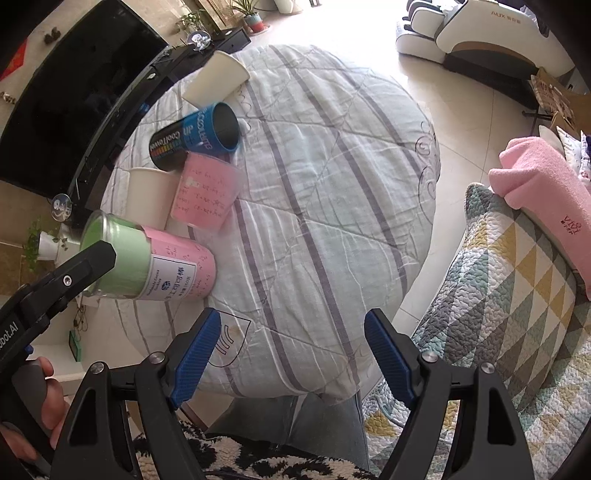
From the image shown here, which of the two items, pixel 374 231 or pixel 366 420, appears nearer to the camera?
pixel 374 231

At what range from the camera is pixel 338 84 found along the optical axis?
0.223 m

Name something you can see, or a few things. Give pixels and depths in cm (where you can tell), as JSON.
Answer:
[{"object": "quilted seat", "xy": [498, 295]}, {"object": "pink towel", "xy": [546, 188]}, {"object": "pink cup", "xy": [205, 192], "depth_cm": 19.3}, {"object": "striped grey quilt", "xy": [332, 206], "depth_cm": 20.5}, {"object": "blue-black CoolTowel can", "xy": [195, 136], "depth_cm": 21.0}]

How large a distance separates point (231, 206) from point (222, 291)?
87mm

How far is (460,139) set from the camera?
2.628ft

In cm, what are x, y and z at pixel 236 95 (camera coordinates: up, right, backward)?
(23.4, -8.1, -27.0)

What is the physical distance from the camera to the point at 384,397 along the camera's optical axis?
496 millimetres

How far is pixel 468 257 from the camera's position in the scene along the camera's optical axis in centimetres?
48.9

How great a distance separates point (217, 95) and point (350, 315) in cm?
32.1

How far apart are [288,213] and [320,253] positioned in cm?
5.0

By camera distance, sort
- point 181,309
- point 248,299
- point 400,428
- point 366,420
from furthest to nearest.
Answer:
point 366,420 > point 400,428 > point 181,309 > point 248,299

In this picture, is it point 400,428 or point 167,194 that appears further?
point 400,428

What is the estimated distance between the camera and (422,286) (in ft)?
2.565

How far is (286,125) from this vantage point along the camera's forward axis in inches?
9.28

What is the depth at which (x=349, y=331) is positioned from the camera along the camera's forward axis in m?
0.187

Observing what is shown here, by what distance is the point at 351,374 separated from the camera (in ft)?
0.682

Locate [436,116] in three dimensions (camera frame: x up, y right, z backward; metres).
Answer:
(0.716, 0.760, -0.850)

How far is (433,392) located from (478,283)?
0.561 meters
